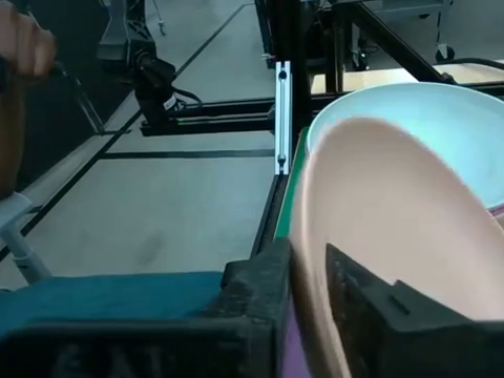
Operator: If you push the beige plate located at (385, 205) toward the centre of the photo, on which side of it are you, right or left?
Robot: right
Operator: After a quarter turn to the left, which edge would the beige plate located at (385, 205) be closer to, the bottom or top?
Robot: top
